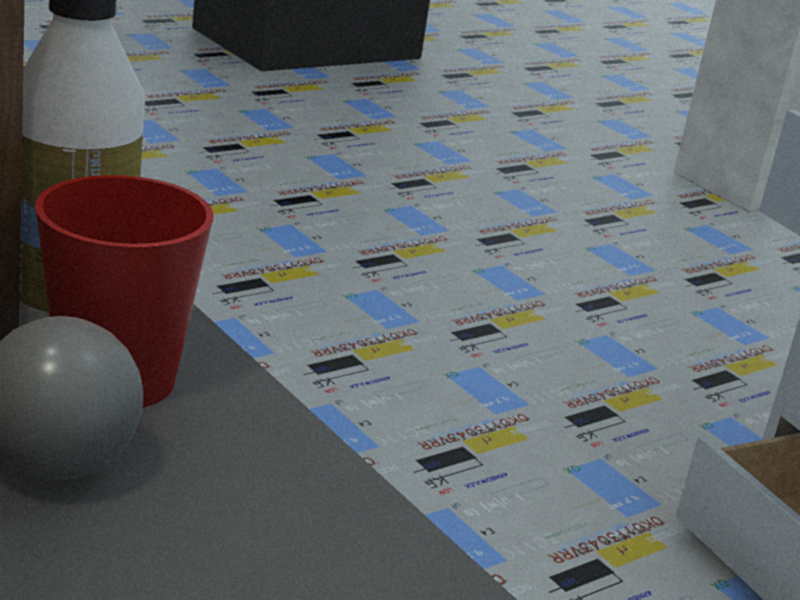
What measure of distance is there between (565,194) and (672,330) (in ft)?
1.886

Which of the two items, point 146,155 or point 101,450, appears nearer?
point 101,450

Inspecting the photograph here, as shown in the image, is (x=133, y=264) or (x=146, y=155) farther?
(x=146, y=155)

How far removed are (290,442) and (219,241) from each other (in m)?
1.789

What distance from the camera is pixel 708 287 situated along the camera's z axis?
8.185ft

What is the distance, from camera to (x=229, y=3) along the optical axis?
3304 millimetres

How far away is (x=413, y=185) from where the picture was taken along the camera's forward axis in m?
2.737

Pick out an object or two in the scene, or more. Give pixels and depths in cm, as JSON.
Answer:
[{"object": "cup", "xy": [124, 274], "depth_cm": 57.9}]

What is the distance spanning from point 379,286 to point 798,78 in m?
1.037

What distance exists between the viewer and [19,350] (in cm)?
53.6

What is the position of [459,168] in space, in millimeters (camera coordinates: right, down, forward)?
(124, -274, 2858)

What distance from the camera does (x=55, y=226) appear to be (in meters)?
0.579

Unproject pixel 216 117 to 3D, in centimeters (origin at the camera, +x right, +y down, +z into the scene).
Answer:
(-39.1, -38.9, 292.6)

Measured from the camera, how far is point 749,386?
2175 millimetres

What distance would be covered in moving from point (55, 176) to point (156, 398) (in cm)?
11.2

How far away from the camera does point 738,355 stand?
89.24 inches

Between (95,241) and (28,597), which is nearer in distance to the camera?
(28,597)

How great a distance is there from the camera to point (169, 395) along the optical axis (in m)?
0.638
